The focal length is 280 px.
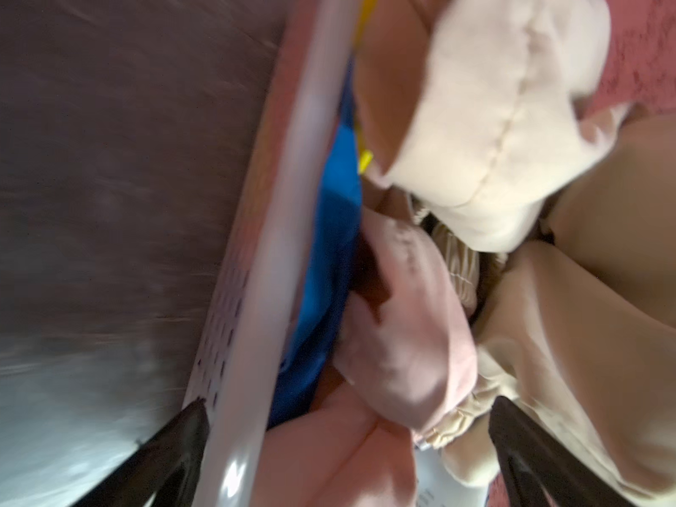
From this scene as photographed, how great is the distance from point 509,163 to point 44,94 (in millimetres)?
170

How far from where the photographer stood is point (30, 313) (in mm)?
116

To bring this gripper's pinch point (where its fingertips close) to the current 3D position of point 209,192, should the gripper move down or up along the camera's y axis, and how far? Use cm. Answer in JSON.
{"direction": "up", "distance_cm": 8.2}

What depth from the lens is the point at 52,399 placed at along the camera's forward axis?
0.121 m

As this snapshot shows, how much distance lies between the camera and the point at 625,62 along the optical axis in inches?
15.62

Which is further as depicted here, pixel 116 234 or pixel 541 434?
pixel 116 234

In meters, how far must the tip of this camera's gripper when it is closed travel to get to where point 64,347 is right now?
0.121

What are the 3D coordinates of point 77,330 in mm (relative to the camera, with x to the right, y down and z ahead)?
(-110, 30, 126)

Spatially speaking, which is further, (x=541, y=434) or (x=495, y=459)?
(x=495, y=459)

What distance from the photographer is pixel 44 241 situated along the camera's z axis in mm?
118

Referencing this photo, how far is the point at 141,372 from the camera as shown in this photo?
14.3 cm

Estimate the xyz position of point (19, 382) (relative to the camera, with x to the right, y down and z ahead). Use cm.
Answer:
(-12.2, 4.6, 11.5)

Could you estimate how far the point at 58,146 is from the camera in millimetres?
119

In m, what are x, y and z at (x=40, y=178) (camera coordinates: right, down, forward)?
(-0.116, -0.027, 0.116)

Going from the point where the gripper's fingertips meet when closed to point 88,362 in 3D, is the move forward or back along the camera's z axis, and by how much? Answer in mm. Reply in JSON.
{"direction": "forward", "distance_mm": 34}

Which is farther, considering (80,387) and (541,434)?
(80,387)

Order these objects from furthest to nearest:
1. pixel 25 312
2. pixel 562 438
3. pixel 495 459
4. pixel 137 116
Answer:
pixel 495 459 → pixel 562 438 → pixel 137 116 → pixel 25 312

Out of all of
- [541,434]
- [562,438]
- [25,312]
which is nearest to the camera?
[541,434]

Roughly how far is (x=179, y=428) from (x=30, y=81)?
133 millimetres

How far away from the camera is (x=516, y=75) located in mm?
66

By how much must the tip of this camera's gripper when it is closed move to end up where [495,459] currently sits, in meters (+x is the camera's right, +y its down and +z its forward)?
(0.132, 0.115, 0.145)

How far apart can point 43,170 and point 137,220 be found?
3.4 centimetres

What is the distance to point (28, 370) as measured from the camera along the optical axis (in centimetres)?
11.6

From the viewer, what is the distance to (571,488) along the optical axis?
0.196 ft

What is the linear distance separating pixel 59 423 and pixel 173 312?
2.20 inches

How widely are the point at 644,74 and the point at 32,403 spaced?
0.733 meters

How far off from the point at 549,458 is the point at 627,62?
0.586 meters
